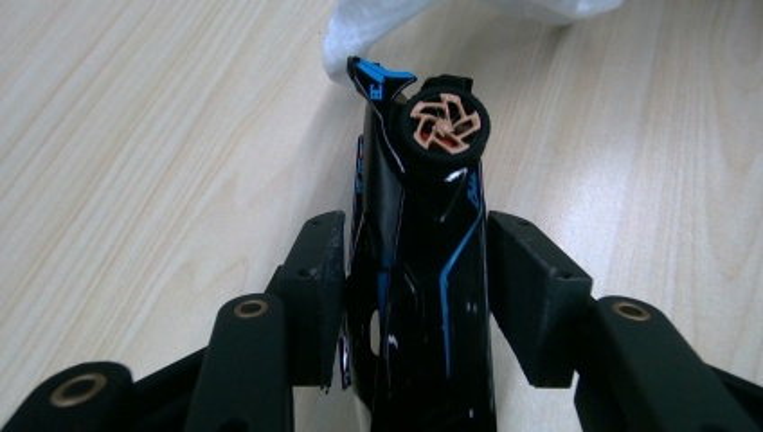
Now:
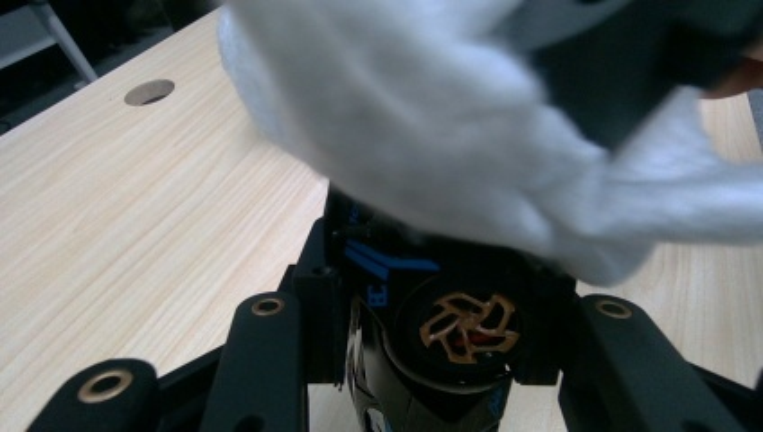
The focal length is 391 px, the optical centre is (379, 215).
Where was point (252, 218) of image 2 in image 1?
[218, 31]
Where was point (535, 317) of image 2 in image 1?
moved
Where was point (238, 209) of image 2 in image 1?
[197, 20]
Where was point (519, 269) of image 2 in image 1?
moved
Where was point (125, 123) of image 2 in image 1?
out of view
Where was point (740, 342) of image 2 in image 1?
out of view
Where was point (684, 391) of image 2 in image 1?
on the gripper
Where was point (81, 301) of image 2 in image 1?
[22, 153]
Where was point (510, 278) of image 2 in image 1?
moved
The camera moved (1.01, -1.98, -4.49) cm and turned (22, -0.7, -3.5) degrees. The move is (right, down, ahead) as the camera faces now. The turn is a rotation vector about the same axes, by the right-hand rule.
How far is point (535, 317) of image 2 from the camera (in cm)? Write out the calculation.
Match in image 1: it moved, so can't triangulate
Depth by eye ≈ 7.3 cm
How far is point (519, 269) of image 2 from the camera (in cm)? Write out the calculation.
Match in image 1: it moved, so can't triangulate
Depth by eye ≈ 7.2 cm
